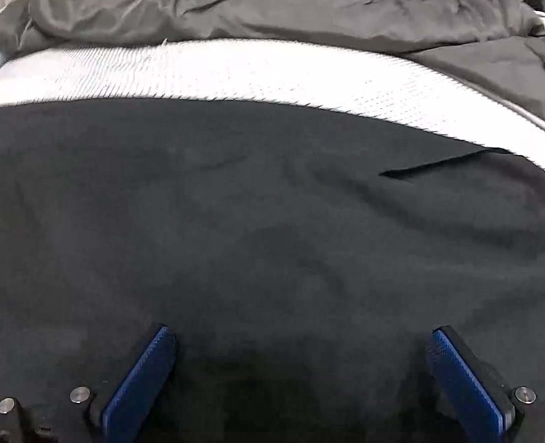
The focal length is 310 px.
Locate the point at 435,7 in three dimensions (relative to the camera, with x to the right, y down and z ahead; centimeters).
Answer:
(28.2, -39.8, 40.2)

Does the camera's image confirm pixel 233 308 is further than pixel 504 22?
No

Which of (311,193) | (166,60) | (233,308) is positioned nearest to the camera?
(233,308)

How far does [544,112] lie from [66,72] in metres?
0.735

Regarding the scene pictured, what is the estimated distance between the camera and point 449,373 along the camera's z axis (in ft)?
0.284

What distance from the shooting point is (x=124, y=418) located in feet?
0.215

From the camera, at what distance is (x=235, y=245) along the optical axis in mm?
154

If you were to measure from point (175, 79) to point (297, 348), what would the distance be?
1.036ft

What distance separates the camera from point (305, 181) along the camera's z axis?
17.2 centimetres

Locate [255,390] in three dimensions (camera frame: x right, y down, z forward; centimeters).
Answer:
(-0.8, 7.1, 11.7)

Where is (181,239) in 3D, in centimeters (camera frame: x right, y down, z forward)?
(-4.8, 0.9, 15.6)

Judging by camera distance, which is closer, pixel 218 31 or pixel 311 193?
pixel 311 193

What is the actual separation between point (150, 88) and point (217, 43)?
15.0cm

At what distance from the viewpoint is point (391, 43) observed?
1.259 ft

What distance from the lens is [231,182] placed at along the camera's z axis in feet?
0.573

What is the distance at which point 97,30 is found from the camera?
1.350 feet

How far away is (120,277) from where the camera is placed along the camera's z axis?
0.475ft

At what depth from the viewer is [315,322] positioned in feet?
0.442

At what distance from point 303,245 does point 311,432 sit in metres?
0.090

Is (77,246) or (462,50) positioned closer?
(77,246)

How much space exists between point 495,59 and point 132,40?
58.4 cm

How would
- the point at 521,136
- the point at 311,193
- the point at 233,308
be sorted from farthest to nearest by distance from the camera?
the point at 521,136
the point at 311,193
the point at 233,308

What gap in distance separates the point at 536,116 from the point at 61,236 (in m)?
0.565
